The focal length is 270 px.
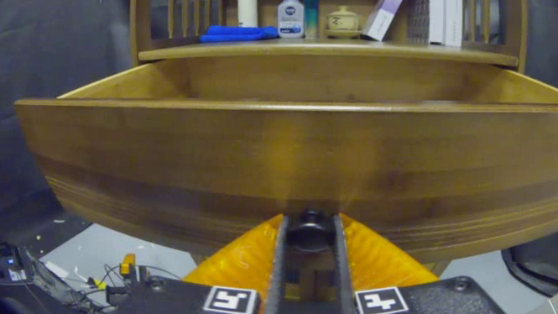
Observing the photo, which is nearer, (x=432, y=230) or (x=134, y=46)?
(x=432, y=230)

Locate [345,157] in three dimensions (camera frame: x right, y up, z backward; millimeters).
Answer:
(34, -1, -139)

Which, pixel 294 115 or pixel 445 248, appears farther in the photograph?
pixel 445 248

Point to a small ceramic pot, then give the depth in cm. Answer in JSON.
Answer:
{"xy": [344, 20], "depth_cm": 48.1}

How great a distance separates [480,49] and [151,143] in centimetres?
46.5

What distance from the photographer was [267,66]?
35.4cm

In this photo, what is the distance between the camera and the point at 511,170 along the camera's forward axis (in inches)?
4.88

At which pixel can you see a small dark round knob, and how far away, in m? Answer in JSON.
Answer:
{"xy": [309, 230], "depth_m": 0.141}

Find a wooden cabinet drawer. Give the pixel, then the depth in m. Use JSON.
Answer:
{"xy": [322, 157], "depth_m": 0.141}

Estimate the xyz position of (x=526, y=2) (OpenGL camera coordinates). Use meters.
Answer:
(0.310, 0.206, -0.168)

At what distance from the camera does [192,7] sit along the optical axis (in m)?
0.458

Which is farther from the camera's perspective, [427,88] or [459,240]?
[427,88]

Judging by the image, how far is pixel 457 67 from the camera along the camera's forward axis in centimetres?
29.9

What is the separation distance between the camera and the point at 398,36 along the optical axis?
1.762 feet

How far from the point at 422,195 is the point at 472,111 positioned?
0.064 metres

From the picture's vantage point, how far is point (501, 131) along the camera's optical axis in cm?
11.2

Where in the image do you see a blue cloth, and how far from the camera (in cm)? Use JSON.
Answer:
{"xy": [237, 33], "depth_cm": 48.0}

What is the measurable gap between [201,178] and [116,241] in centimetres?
57.9

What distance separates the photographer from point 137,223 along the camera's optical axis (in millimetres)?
195

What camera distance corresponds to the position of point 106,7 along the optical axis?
0.828 metres

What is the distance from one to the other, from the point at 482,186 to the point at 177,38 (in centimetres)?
50.0

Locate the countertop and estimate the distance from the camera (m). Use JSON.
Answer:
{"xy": [407, 50], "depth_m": 0.265}
